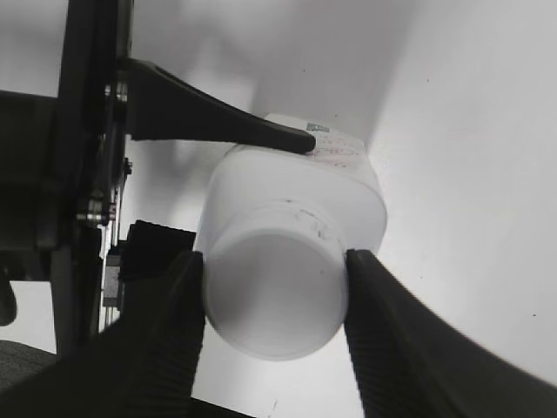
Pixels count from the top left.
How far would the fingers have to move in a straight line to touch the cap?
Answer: 0.018 metres
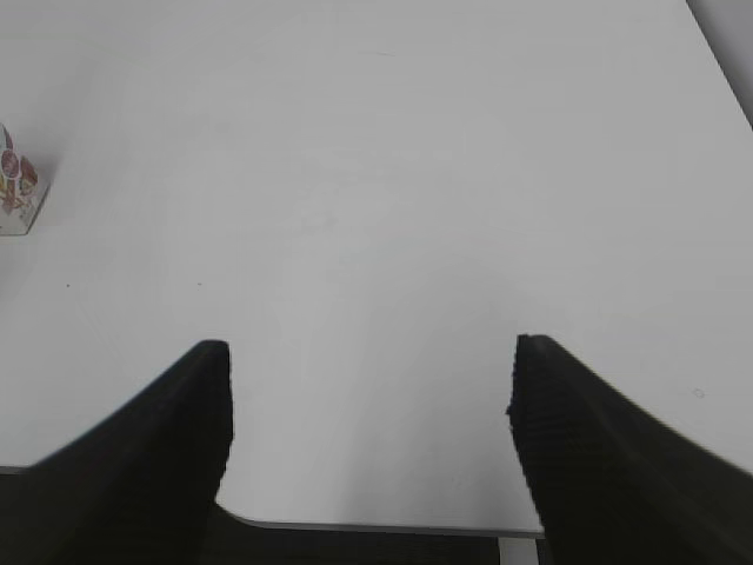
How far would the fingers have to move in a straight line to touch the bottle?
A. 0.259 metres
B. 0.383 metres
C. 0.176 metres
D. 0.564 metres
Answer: B
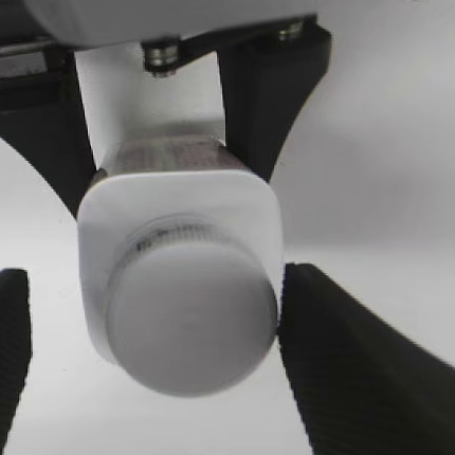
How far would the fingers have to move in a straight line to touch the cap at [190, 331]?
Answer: 0.013 metres
